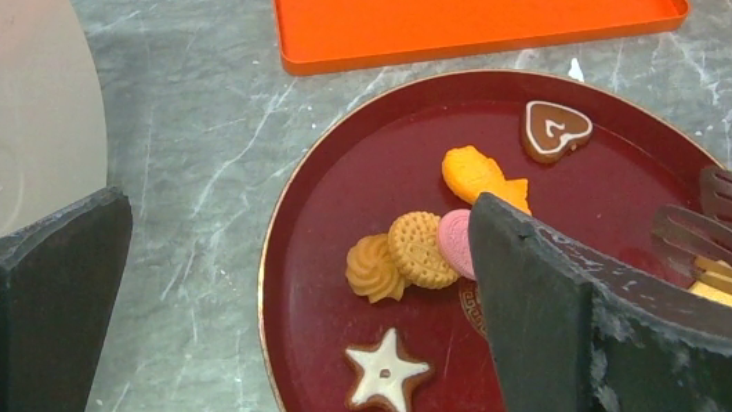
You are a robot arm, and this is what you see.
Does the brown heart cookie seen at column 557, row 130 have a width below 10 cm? Yes.
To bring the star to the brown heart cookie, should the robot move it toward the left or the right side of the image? Right.
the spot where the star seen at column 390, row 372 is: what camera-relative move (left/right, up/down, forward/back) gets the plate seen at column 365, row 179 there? Right 0.8 cm; down 9.7 cm; back 7.9 cm.
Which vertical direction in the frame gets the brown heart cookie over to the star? Down.
